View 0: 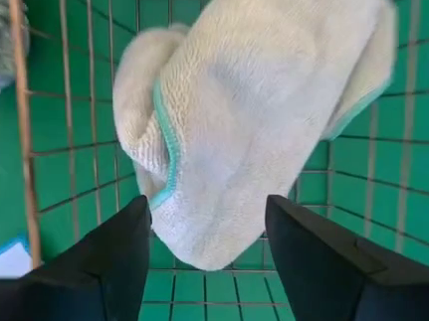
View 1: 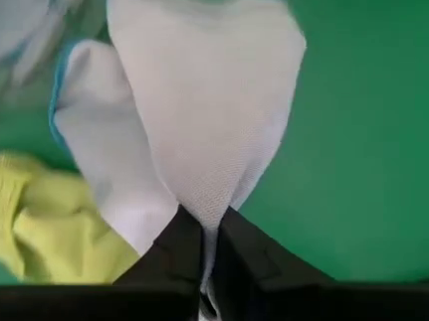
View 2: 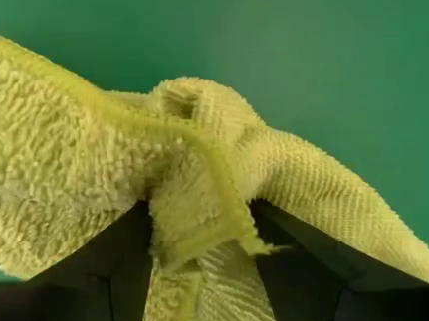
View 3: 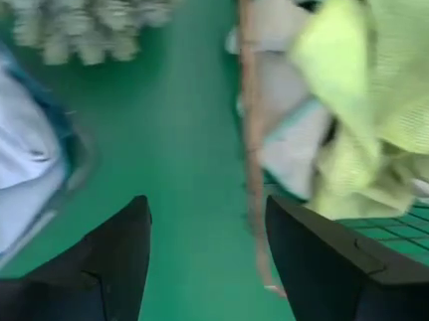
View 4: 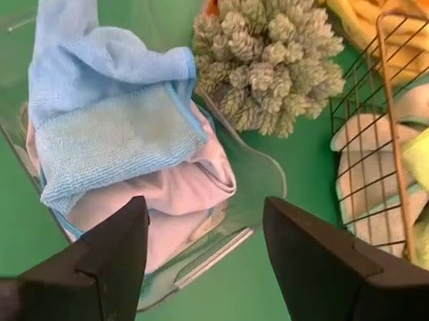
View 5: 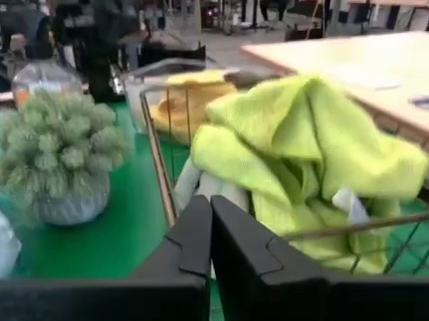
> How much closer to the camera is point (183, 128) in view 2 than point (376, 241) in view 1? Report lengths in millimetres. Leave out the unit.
201
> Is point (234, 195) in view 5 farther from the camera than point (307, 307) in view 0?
Yes
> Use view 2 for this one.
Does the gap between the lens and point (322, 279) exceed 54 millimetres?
Yes
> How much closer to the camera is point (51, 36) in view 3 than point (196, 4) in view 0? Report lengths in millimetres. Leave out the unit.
53
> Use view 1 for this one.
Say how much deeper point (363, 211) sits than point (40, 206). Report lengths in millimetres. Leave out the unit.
66
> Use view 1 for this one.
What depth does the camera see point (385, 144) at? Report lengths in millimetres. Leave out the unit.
276
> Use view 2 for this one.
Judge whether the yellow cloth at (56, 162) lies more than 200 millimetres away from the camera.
No
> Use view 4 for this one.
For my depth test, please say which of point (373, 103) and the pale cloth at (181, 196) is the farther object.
point (373, 103)
